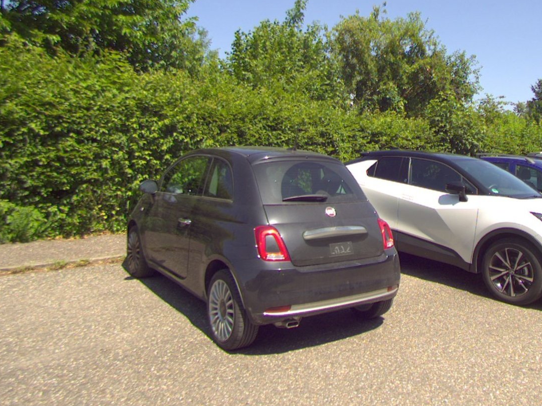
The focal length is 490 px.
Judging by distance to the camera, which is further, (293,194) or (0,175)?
(0,175)

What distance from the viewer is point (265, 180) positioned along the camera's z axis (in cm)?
396

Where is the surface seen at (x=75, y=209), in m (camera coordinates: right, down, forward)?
(-2.86, 0.08, 7.81)

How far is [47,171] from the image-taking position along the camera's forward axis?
24.4 ft

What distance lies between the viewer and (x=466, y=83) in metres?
20.8

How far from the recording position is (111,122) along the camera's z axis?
7703 mm

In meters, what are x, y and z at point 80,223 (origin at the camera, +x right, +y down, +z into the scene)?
(-2.79, 0.27, 7.78)

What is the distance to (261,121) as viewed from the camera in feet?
30.1

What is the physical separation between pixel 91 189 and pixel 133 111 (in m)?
1.33

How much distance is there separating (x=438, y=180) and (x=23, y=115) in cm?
585

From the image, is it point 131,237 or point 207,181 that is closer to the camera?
point 207,181

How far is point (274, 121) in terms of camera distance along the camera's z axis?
9495mm

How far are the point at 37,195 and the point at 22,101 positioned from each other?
163cm

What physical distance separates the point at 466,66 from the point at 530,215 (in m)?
17.6

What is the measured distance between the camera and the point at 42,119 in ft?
24.3

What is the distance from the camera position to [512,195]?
17.0 ft

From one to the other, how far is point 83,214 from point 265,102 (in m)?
3.73

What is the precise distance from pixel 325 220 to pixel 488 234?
251 centimetres

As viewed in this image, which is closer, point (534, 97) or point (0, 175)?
point (0, 175)

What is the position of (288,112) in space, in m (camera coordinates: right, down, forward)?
(0.37, -1.70, 9.59)

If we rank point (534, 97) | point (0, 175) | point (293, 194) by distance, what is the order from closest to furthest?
point (293, 194), point (0, 175), point (534, 97)

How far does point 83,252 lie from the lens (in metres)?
6.57

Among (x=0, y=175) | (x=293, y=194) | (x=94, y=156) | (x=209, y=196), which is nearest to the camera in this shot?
(x=293, y=194)
